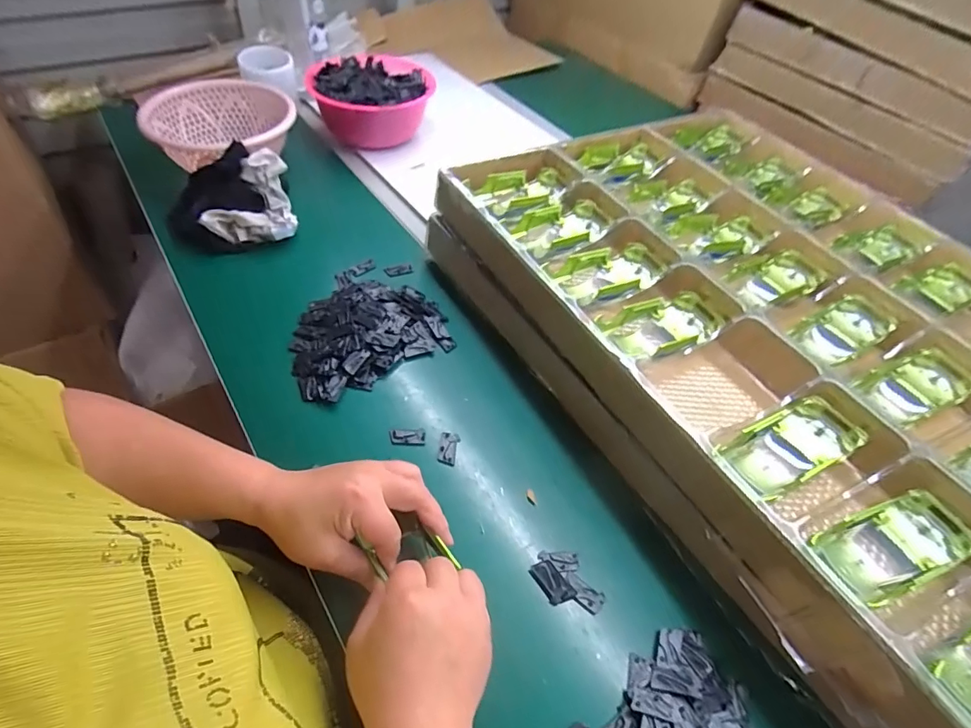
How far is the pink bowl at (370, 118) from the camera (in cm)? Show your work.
Edges: (305, 89), (435, 89)
True size ≈ 20.8 cm
Size in pixels = 435 - 305 = 130 px
Focal length ≈ 490 px
Distance from the camera = focal length × true size / size in pixels = 490 × 20.8 / 130 = 78.4 cm
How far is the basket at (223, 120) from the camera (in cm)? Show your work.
Edges: (146, 137), (295, 104)
True size ≈ 22.7 cm
Size in pixels = √((295 - 146)² + (137 - 104)²) = 153 px
Distance from the camera = focal length × true size / size in pixels = 490 × 22.7 / 153 = 72.7 cm
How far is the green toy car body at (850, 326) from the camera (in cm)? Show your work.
Edges: (805, 352), (877, 311)
True size ≈ 8.0 cm
Size in pixels = √((877 - 805)² + (352 - 311)²) = 83 px
Distance from the camera = focal length × true size / size in pixels = 490 × 8.0 / 83 = 47.2 cm
